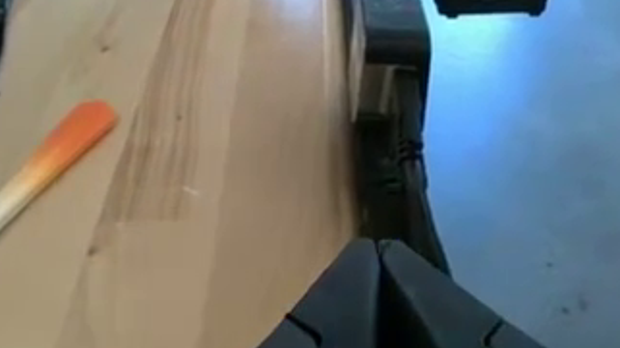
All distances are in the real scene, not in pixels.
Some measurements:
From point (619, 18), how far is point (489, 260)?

1.12 meters

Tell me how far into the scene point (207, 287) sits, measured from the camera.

0.22 meters

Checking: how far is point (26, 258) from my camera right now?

0.23 meters

